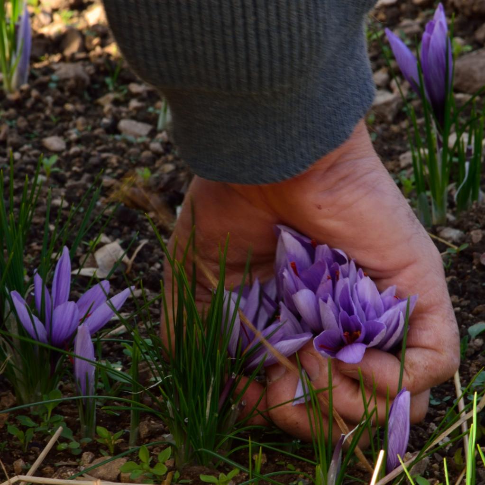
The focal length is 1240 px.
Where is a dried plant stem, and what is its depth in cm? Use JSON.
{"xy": [285, 363], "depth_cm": 38.0}
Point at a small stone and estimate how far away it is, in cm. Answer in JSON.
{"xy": [72, 74], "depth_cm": 67.9}
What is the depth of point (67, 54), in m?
0.718
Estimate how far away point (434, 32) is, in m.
0.487
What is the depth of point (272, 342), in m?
0.392
